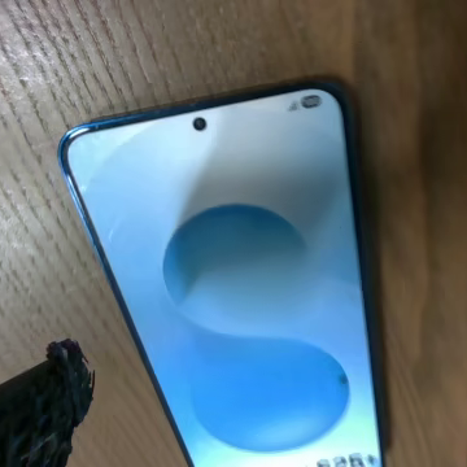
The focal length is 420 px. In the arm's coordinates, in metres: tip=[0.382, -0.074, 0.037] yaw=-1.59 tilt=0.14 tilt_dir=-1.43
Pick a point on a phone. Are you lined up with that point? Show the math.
Phone: at (214, 180)
Going straight down, the gripper lands at: (263, 291)
Offset right in the picture ≈ -0.013 m
Offset up in the picture ≈ 0.036 m
Picture right, in the arm's axes = (cos(yaw), sin(yaw)) = (cos(-1.59), sin(-1.59)) = (-0.019, -1.000)
Picture up, in the arm's axes = (-sin(yaw), cos(yaw)) = (1.000, -0.019)
Move = offset right · picture right + offset up · picture up = -0.013 · (-0.019, -1.000) + 0.036 · (1.000, -0.019) = (0.036, 0.012) m
Target = tip + move = (0.382, -0.074) + (0.036, 0.012) = (0.418, -0.062) m
Length of the move = √(0.036² + 0.012²) = 0.038 m
Lined up (within 0.02 m)? 0.038 ≥ 0.02, so no
